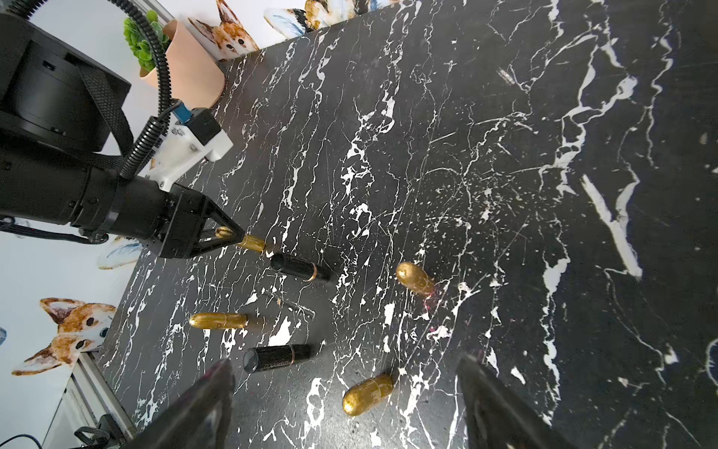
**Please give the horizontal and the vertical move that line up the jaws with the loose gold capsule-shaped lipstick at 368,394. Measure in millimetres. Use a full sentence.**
For the TCP to aim directly at the loose gold capsule-shaped lipstick at 368,394, the required in-plane correction is 15 millimetres to the right and 106 millimetres down.

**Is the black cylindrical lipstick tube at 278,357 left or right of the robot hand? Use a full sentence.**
With the gripper as reference, the black cylindrical lipstick tube at 278,357 sits to the left.

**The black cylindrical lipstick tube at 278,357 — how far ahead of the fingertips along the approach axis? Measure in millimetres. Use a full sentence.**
Looking down the gripper's axis, the fingertips are behind the black cylindrical lipstick tube at 278,357 by 101 millimetres.

